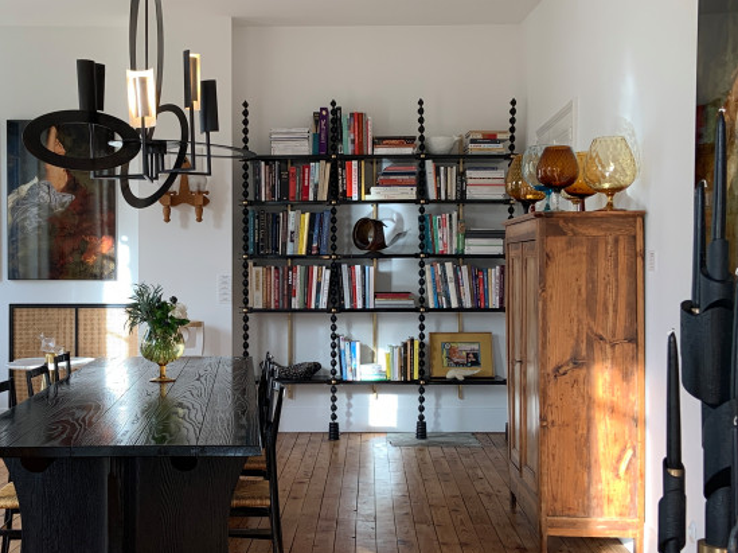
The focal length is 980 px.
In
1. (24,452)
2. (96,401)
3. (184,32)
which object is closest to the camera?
(24,452)

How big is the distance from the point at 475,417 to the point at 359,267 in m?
1.46

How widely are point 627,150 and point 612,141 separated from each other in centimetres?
7

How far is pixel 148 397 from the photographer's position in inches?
149

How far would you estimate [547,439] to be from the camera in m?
4.24

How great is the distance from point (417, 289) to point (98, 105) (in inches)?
170

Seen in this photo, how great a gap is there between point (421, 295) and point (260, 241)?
124cm

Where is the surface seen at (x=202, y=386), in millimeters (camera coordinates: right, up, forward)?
(-715, -473, 4127)

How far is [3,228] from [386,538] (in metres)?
4.15

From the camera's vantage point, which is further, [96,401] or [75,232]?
[75,232]

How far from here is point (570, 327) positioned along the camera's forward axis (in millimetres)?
4250

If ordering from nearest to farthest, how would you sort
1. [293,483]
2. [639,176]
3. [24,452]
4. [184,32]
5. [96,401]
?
1. [24,452]
2. [96,401]
3. [639,176]
4. [293,483]
5. [184,32]

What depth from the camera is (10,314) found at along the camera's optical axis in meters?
7.13

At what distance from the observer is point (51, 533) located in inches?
120

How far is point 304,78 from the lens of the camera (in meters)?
7.44

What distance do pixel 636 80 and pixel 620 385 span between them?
137 centimetres

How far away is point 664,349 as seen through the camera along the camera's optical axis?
4049mm

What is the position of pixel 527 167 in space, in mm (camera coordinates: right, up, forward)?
(740, 511, 4704)

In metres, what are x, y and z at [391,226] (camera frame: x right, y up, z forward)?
(0.16, 0.37, 7.36)

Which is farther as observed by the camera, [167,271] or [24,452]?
[167,271]

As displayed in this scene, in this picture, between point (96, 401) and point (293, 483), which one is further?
point (293, 483)

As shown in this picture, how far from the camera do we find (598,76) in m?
5.20

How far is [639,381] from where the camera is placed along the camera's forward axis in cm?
425
